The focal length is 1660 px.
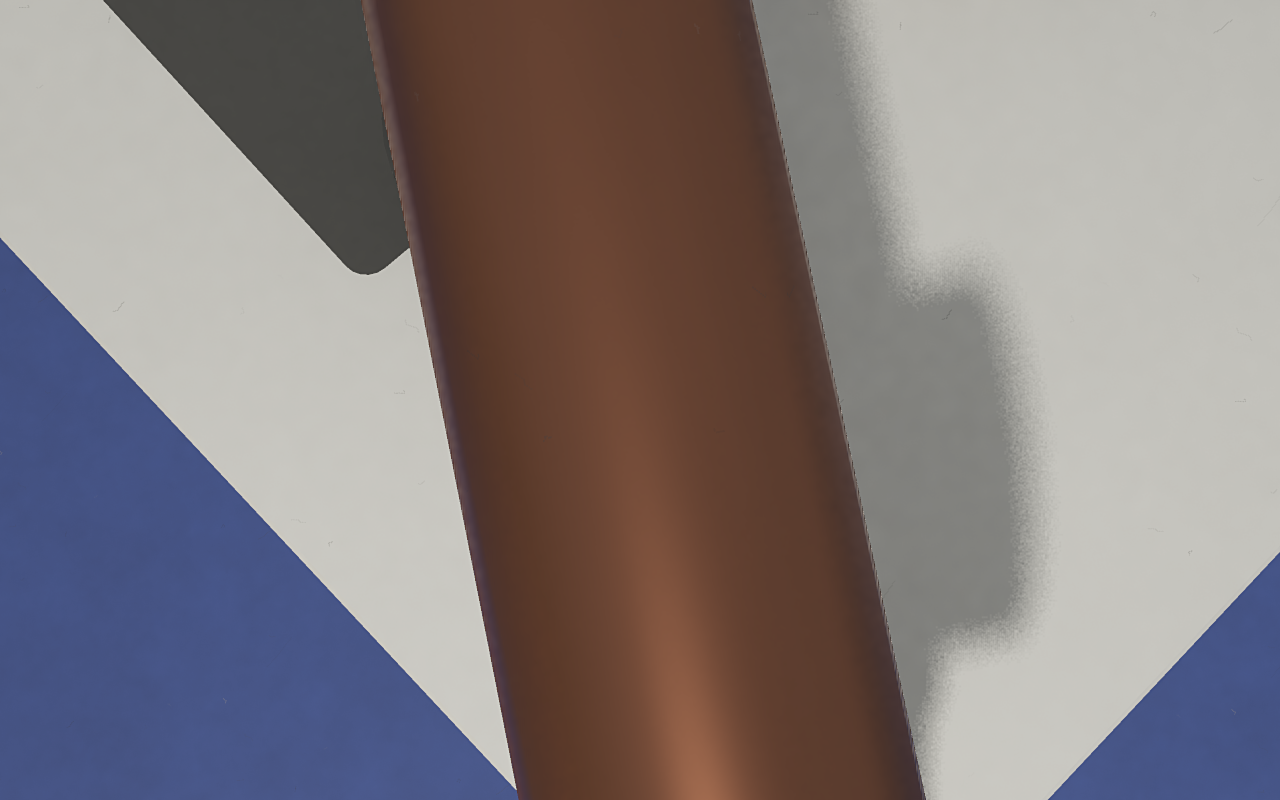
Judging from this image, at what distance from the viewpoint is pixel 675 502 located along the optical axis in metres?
0.293

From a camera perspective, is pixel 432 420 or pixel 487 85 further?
pixel 432 420

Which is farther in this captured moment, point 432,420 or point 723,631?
point 432,420

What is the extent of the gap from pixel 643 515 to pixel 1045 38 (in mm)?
517

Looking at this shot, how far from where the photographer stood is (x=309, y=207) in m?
0.723

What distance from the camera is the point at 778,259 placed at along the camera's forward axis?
0.312 m

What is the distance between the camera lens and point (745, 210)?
0.306 m

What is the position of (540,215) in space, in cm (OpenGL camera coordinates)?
(-1.8, 3.3, -29.9)

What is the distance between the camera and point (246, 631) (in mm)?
1522

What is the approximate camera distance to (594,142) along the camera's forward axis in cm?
29.9

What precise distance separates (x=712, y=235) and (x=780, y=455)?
0.042 m

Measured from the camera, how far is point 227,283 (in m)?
0.715

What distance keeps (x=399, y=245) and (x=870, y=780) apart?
1.526ft

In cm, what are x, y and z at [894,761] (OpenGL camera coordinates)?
(4.7, -6.7, -30.6)

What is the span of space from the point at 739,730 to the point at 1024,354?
1.468 ft

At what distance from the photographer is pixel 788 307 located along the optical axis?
0.311 m

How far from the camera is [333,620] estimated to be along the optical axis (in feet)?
4.999

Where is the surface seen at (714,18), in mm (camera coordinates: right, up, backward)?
(14, 72, -312)

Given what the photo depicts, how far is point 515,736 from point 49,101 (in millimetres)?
521

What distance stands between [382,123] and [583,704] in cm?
44.8
